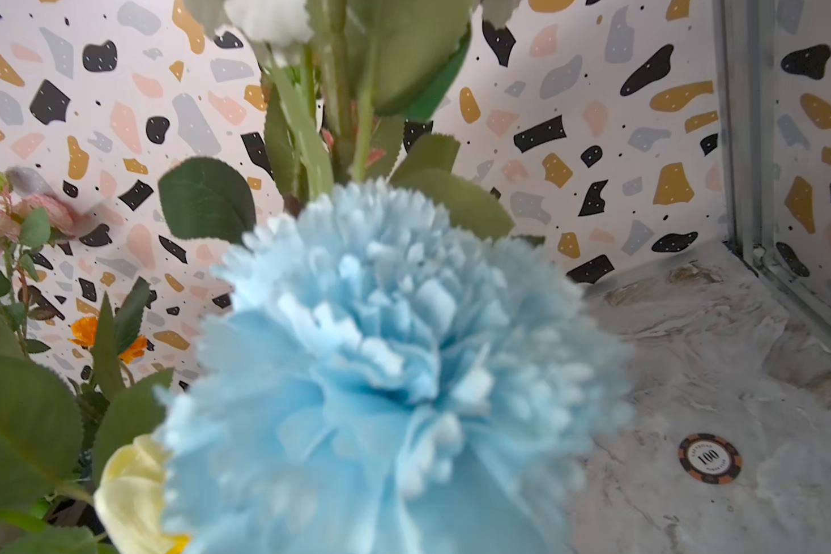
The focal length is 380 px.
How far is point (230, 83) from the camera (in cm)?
42.7
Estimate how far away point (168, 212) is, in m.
0.146
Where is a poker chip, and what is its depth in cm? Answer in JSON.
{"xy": [711, 460], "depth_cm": 30.7}
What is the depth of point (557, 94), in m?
0.398
